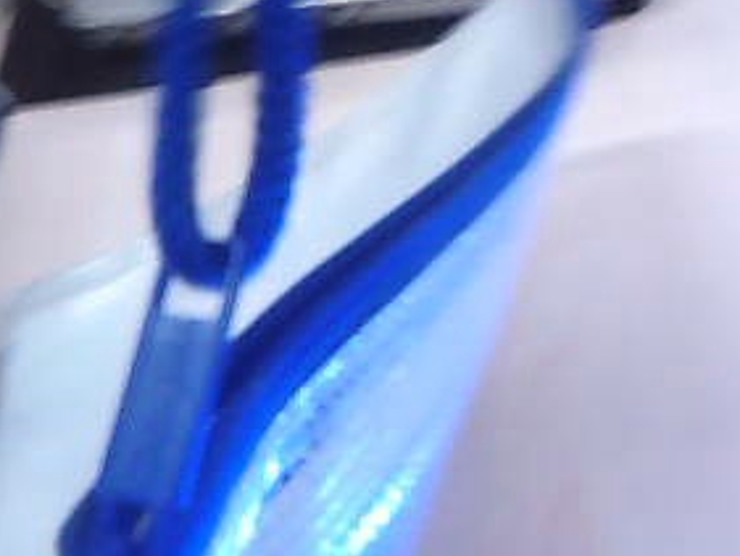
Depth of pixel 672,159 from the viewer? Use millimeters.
That's 407 millimetres.
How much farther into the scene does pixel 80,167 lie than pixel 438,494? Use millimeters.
Something like 110 millimetres.
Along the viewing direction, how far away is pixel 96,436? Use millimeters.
Somewhere near 370 millimetres.
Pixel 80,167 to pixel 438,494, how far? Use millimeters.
Approximately 203 millimetres.
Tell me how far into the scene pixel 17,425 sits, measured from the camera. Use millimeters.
It's roughly 383 millimetres from the lens.
